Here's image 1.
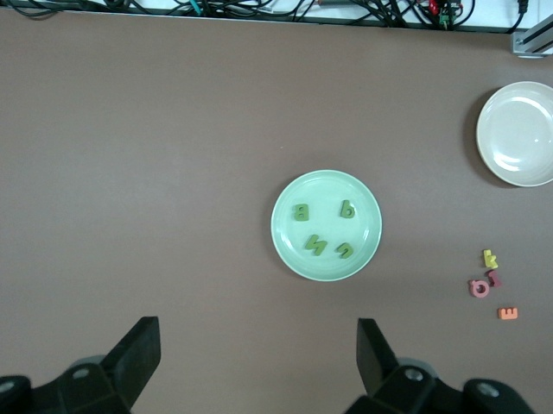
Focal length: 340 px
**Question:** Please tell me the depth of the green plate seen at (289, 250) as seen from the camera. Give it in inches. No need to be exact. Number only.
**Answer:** 24

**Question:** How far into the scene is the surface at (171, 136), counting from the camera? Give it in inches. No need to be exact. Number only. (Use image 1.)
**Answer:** 24

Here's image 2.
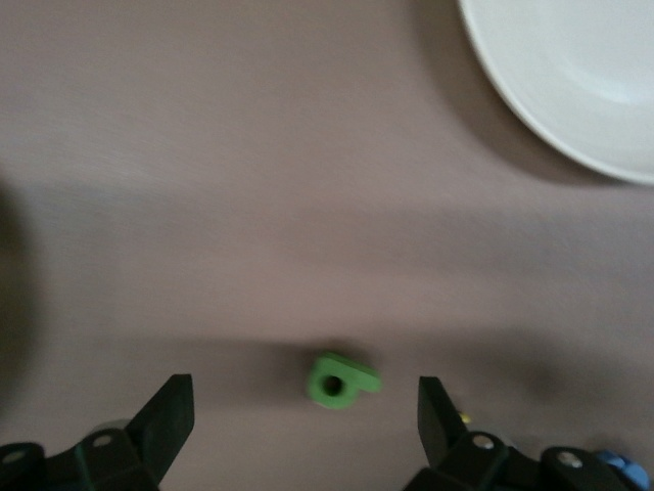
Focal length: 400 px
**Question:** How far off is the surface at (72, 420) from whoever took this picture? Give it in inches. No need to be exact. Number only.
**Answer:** 8

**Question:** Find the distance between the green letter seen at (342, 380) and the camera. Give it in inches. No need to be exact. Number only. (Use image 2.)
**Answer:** 8

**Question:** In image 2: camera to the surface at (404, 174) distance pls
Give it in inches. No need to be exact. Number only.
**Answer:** 7

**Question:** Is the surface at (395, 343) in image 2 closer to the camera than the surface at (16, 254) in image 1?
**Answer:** Yes

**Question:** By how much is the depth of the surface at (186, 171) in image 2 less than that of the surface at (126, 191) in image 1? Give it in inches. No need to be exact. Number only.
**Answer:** 17

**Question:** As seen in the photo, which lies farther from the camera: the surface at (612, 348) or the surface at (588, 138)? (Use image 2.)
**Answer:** surface at (612, 348)

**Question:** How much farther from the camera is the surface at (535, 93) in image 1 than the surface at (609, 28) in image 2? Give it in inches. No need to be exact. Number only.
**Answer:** 18

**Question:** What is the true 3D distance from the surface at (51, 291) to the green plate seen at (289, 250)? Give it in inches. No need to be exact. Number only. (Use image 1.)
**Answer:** 17

